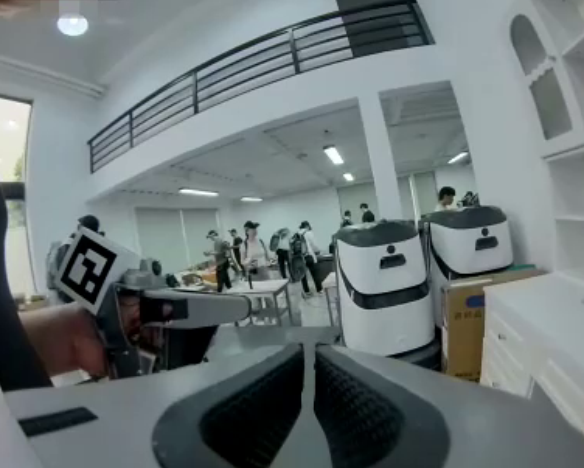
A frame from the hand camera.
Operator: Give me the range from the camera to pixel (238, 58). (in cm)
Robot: 261.3
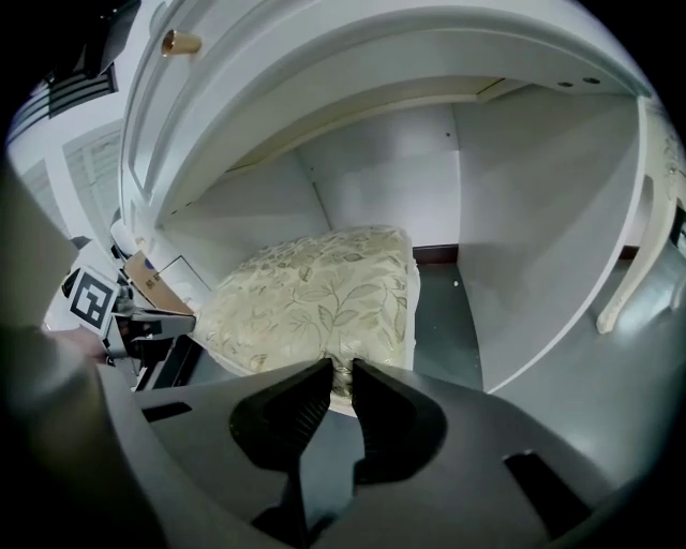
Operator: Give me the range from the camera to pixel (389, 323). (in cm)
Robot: 12.1
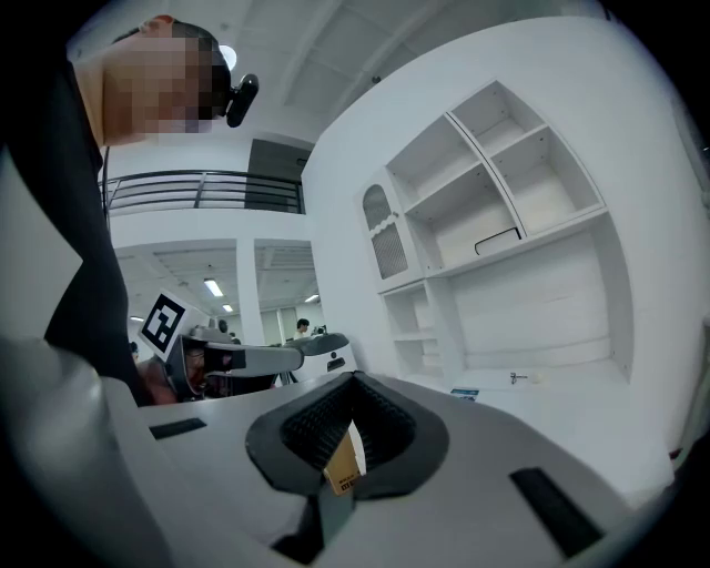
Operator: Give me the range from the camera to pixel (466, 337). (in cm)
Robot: 75.7
